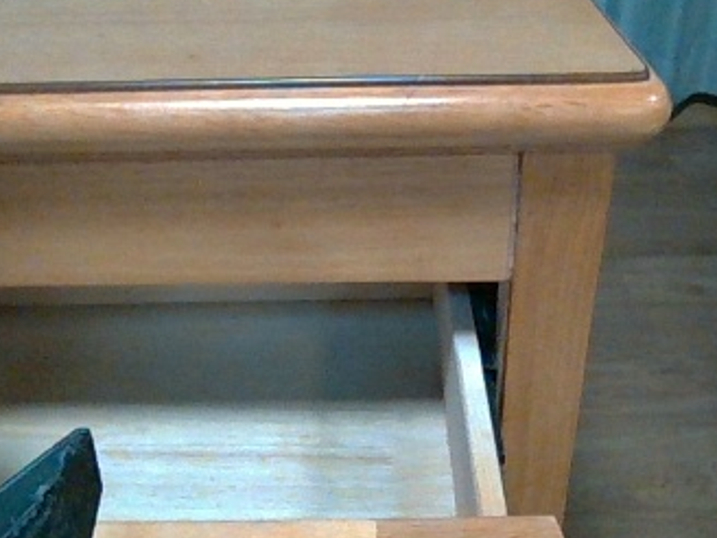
Checking: how far is the surface at (379, 66) from the surface at (241, 167)?
Roughly 6.8 cm.
Please report the distance between the lens and the surface at (388, 108).
Roughly 32.7 cm.
Using depth, how far is the surface at (388, 108) from the surface at (562, 241)?
Roughly 9.9 cm.
Tell me how far it is between the surface at (213, 97) and the surface at (484, 283).
Roughly 16.7 cm.
Is the separation between the surface at (562, 241) and the camera under 28 cm? Write 1 for yes and 0 for no.
0
For my depth test, please say which of the surface at (379, 66) and the surface at (484, 283) is the farther object.
The surface at (484, 283).
